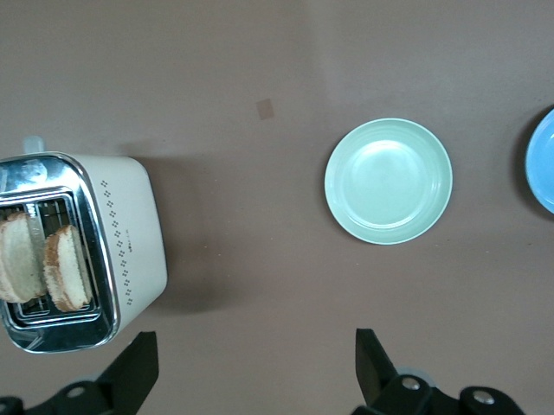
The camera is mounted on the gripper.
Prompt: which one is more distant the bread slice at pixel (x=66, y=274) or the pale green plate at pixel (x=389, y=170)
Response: The pale green plate

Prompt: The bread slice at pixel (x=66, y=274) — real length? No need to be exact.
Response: 0.09 m

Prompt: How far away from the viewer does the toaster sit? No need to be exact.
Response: 0.41 m

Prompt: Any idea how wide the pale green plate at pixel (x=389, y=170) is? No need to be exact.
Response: 0.20 m

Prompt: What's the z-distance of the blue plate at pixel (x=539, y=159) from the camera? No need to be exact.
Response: 0.53 m

